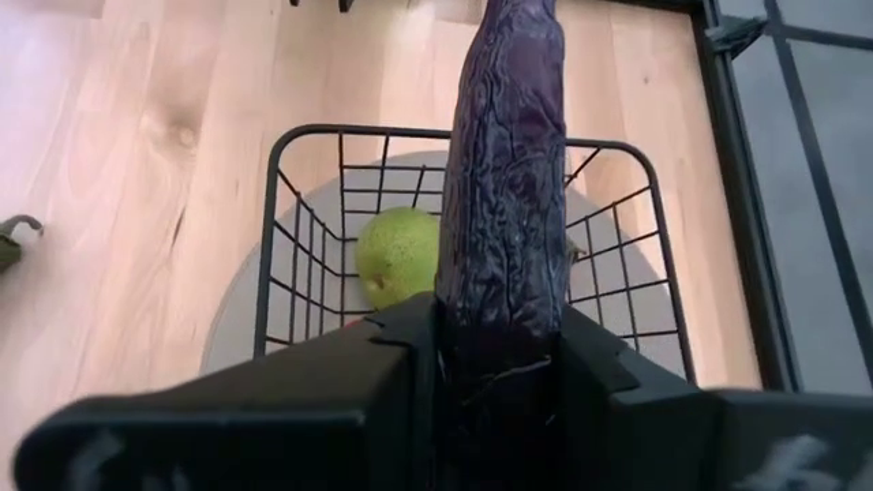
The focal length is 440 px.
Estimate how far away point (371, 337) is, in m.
0.068
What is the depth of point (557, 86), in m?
0.088
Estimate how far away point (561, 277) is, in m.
0.085
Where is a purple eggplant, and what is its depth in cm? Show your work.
Position in the image: (508, 162)
Endpoints: (439, 245), (565, 245)
Span in the image = 565 - 439 = 126 px
Actual span ~ 2.6 cm
Depth = focal length * actual span / span in the image = 440 * 2.6 / 126 = 9.1 cm
